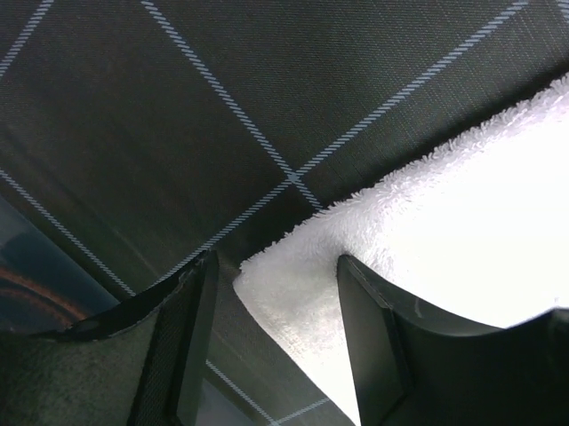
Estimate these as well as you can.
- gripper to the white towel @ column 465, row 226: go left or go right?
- right
